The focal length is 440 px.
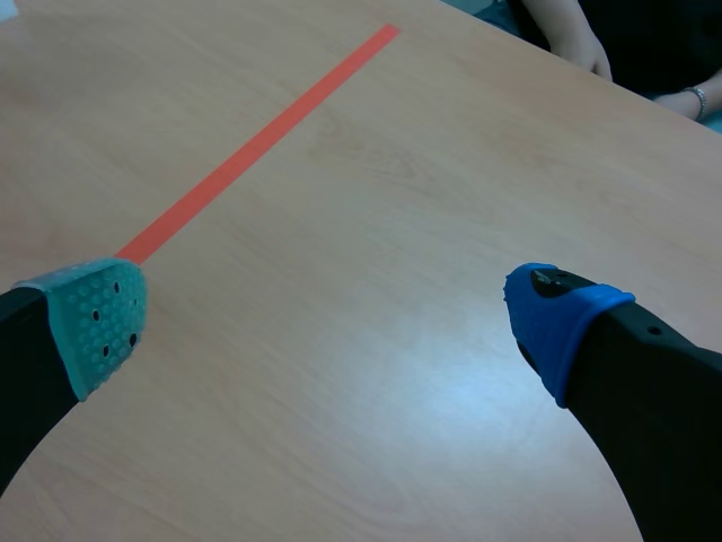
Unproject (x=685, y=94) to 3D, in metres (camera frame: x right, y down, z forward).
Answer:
(0.513, -0.282, 0.704)

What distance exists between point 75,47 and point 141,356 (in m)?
0.333

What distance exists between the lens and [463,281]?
35.0 cm

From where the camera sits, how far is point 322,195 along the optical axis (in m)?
0.372

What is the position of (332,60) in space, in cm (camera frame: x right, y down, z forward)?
(-3.8, -22.1, 46.6)

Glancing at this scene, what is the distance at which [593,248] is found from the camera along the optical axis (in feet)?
1.267

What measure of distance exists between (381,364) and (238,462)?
0.109 meters

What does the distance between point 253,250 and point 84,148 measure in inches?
6.84

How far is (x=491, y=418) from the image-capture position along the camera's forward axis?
0.976ft

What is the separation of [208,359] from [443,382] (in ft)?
0.524

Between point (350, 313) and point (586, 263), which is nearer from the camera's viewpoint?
point (350, 313)

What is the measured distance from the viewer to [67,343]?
8.4cm

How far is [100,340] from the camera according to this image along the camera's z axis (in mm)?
93

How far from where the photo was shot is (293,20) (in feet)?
1.614

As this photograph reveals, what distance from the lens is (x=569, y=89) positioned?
1.647 feet

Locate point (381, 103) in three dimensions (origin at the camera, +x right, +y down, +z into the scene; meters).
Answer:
(0.014, -0.166, 0.443)

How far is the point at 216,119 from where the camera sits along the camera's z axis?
15.72 inches

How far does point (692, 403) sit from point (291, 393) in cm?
25.2

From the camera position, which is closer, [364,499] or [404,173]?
[364,499]

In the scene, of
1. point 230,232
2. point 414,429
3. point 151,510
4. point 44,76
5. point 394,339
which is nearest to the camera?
point 151,510

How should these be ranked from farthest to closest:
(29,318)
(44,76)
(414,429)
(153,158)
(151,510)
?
1. (44,76)
2. (153,158)
3. (414,429)
4. (151,510)
5. (29,318)

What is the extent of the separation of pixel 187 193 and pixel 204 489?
0.220 metres

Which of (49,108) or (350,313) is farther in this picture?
(49,108)
